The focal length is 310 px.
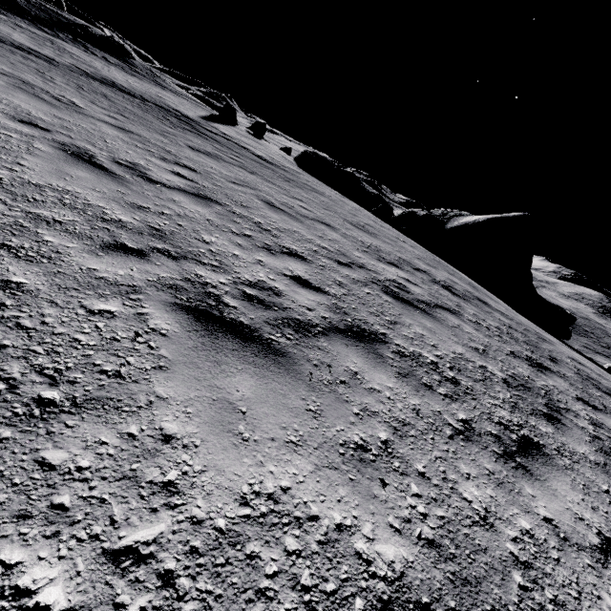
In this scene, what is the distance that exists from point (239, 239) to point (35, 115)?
4.59 m

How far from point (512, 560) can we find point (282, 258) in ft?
13.9

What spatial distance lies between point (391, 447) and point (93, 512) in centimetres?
196

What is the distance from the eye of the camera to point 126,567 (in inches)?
46.6

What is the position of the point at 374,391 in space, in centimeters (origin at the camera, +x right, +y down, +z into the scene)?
(67, 84, 296)

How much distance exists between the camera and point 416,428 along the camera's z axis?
277cm

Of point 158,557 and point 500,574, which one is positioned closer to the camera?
point 158,557

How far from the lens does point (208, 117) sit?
20.0 m

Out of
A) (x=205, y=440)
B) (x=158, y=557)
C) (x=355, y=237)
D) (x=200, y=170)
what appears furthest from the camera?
(x=355, y=237)

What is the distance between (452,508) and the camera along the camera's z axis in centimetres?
217

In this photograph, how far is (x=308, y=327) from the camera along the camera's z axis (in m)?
3.45

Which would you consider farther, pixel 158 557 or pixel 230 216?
pixel 230 216

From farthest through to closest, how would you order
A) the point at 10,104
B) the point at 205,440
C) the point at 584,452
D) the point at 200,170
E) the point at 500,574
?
the point at 200,170 → the point at 10,104 → the point at 584,452 → the point at 500,574 → the point at 205,440

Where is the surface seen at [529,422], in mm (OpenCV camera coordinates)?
(2840, 1483, 3875)

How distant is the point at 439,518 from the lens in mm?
2045

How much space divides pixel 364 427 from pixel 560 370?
7.00 meters

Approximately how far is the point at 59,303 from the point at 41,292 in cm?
15

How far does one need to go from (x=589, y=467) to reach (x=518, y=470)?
1.48m

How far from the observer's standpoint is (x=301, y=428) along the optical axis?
85.4 inches

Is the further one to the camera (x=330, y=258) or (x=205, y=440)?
(x=330, y=258)

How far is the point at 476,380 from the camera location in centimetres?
427

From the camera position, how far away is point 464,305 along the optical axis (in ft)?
27.4

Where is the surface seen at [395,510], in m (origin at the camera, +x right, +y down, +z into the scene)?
(0.58, 1.31, 1.95)
